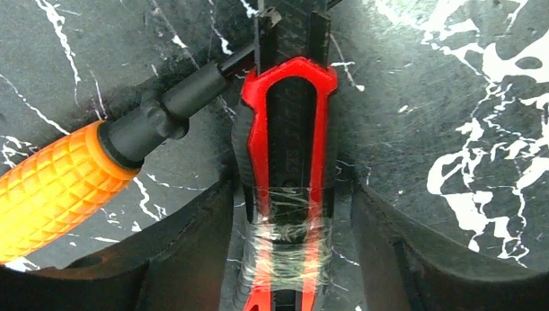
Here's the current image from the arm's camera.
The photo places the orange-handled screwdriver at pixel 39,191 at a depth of 12 cm.
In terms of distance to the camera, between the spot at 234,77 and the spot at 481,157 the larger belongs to the spot at 481,157.
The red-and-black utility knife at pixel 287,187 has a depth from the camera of 13 cm.
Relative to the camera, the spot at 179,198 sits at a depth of 15 cm.
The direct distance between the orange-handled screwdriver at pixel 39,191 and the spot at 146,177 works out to 4 cm.
